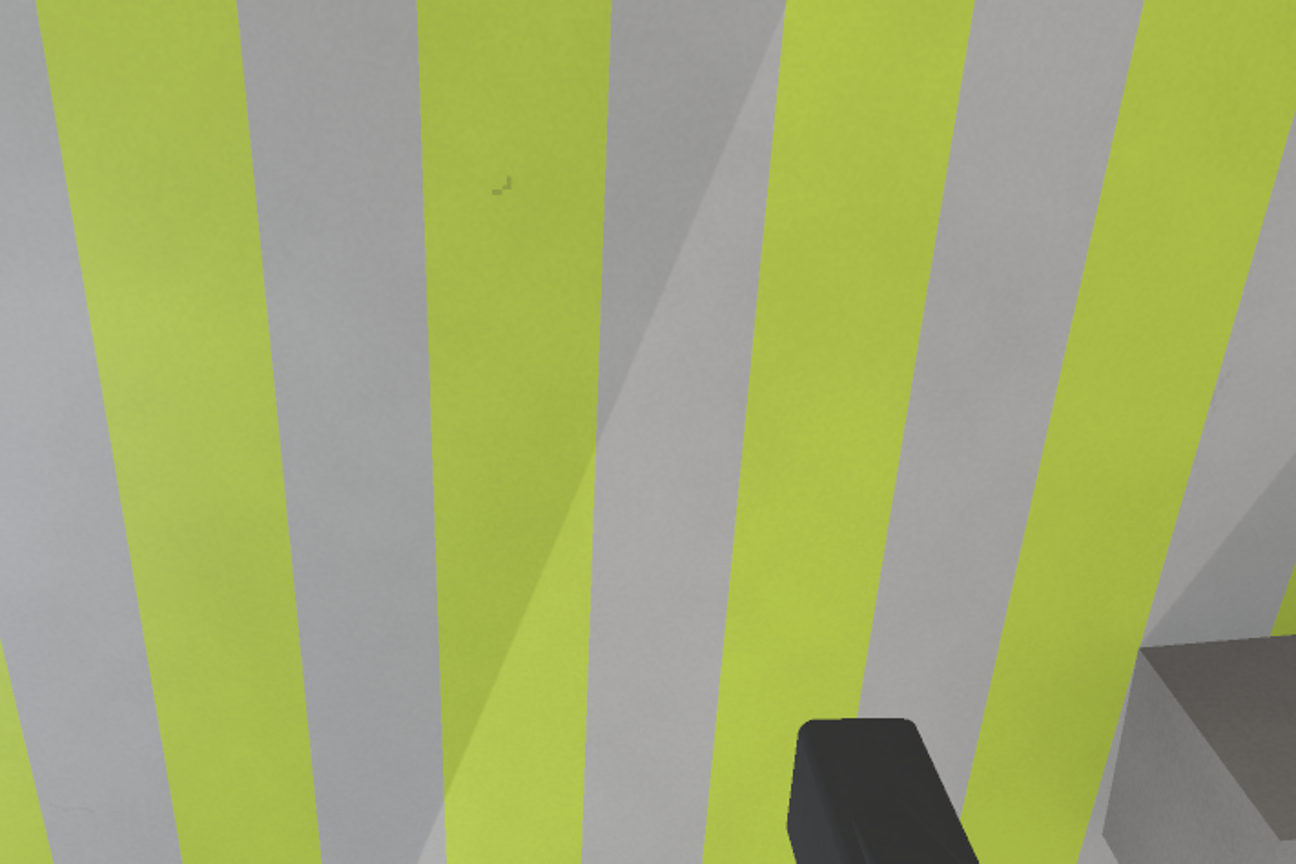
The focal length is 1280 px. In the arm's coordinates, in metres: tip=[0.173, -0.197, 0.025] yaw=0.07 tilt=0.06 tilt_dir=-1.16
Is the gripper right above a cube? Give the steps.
Cube: at (1227, 761)
Where the gripper would land: (419, 369)
Gap right in the image ~ 0.113 m
Gap up in the image ~ -0.049 m
Image right, in the arm's axes = (cos(yaw), sin(yaw)) = (cos(0.07), sin(0.07)) = (0.998, 0.070)
Image up, in the arm's axes = (-sin(yaw), cos(yaw)) = (-0.070, 0.998)
Move = gap right * image right + gap up * image up = 0.113 * (0.998, 0.070) + (-0.049) * (-0.070, 0.998) = (0.116, -0.041) m
New position = tip + move = (0.173, -0.197) + (0.116, -0.041) = (0.289, -0.238) m
Distance to move = sqrt(0.116**2 + (-0.041)**2) = 0.123 m
Lined up (within 0.02 m)? 0.123 >= 0.02, so no
